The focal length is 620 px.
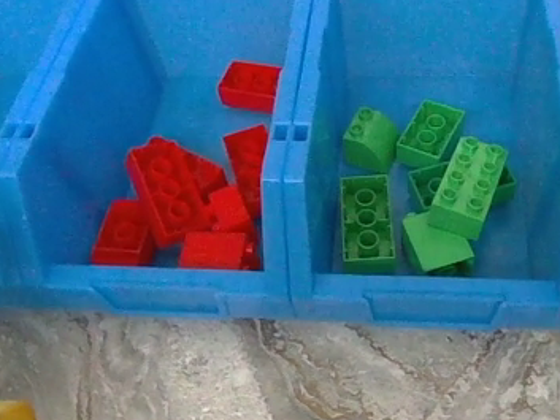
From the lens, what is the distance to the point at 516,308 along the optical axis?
31.5 centimetres

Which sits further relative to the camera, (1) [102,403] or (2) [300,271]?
(1) [102,403]

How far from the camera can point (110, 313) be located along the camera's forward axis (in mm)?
381

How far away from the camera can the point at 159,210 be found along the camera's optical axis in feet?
1.33

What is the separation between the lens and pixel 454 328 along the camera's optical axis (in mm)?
365

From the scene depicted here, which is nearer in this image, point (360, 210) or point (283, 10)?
point (360, 210)

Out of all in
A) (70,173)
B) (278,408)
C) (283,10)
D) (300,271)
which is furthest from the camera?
(283,10)

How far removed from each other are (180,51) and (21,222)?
0.21 metres

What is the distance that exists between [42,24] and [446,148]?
12.94 inches

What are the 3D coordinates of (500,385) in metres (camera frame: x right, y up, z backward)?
(0.125, -0.100, -0.342)

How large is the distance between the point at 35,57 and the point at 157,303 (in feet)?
0.91

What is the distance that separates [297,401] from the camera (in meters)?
0.36

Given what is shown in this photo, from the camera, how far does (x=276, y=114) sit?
1.088 feet

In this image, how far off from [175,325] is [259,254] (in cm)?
6.9

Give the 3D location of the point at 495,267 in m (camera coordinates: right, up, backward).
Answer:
(0.135, -0.036, -0.377)

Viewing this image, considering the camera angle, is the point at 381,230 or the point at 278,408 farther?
the point at 381,230

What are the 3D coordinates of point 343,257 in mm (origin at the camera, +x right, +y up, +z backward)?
(41, -30, -397)

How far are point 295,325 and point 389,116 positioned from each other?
0.581ft

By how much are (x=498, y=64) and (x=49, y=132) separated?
12.39 inches

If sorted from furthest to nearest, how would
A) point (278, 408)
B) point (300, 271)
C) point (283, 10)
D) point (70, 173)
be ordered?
point (283, 10)
point (70, 173)
point (278, 408)
point (300, 271)

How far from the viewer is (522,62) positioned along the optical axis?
0.42m

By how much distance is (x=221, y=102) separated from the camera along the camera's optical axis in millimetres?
496

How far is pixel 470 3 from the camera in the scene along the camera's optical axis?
0.42m
